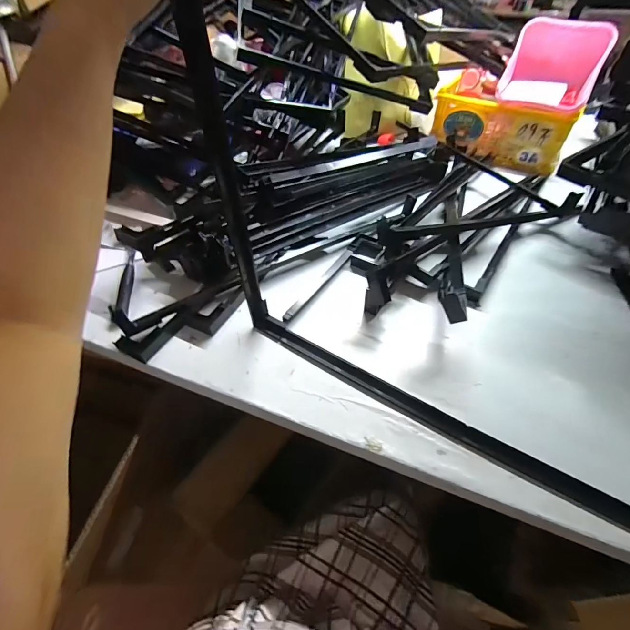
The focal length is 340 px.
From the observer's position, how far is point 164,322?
548 mm

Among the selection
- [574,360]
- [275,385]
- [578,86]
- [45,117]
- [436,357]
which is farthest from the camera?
[578,86]

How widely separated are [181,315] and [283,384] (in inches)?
8.42

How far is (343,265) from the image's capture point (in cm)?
66.1

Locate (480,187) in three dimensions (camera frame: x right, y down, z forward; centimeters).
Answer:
(42.0, -32.3, 85.7)

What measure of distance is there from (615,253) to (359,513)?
70.3 centimetres

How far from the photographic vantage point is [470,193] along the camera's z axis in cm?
85.4

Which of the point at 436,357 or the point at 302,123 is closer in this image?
the point at 436,357

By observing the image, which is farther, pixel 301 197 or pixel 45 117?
pixel 301 197

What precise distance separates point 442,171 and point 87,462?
93.8 centimetres

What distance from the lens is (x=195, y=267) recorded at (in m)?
0.637

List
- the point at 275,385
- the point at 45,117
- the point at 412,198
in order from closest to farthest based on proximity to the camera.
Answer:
the point at 45,117 < the point at 275,385 < the point at 412,198

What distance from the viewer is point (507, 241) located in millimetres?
696

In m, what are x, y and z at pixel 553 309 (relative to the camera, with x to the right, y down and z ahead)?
(0.467, -0.012, 0.659)

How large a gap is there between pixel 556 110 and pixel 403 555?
3.278ft

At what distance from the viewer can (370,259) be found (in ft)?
2.177

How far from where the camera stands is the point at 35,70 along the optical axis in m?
0.218

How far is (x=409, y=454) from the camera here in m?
0.430

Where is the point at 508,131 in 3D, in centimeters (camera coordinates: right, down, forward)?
(51.3, -48.6, 89.1)

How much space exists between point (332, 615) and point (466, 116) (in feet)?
3.611

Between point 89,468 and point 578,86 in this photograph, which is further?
point 578,86

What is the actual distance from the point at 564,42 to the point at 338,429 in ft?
3.416

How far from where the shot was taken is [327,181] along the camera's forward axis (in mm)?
765
